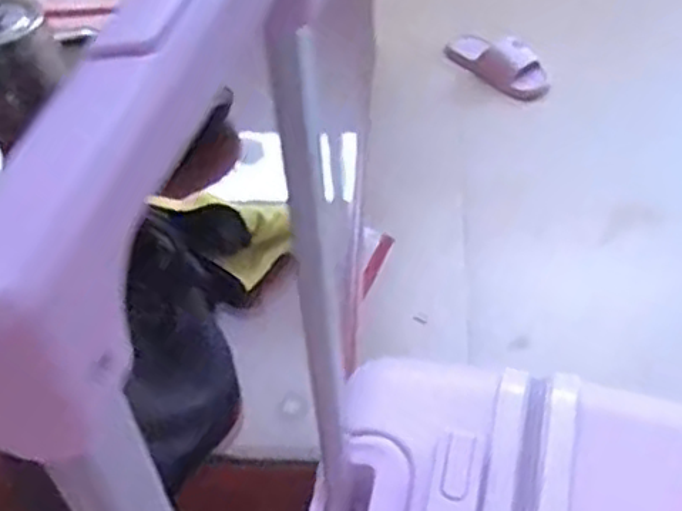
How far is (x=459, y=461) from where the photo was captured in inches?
17.21

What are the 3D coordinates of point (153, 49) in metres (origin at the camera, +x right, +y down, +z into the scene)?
(-0.032, -0.035, 0.146)

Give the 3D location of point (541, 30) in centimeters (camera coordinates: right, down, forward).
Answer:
(47.5, -53.2, 203.7)

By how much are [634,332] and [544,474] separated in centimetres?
95.8

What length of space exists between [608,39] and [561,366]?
109.0 cm

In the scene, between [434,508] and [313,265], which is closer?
[434,508]

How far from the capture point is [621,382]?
1.170m

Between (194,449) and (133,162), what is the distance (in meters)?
0.442

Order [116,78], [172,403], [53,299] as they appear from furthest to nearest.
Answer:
[172,403], [116,78], [53,299]

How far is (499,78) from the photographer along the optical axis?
153.4 centimetres

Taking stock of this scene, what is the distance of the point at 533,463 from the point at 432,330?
0.751 m

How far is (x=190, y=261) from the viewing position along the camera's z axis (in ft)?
1.971

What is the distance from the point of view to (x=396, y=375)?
1.641 feet

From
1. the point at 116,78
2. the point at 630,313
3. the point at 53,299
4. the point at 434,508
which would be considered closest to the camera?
the point at 53,299

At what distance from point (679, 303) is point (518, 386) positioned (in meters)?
0.984

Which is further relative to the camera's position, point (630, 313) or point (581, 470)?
point (630, 313)

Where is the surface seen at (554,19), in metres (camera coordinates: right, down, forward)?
(0.501, -0.555, 2.023)

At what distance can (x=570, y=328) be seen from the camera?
128.4cm

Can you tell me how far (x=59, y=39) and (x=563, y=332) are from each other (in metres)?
0.808

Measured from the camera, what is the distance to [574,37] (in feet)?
6.495

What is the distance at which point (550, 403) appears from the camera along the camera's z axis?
474 millimetres

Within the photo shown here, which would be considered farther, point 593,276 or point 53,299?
point 593,276

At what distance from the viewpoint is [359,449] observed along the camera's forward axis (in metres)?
0.456
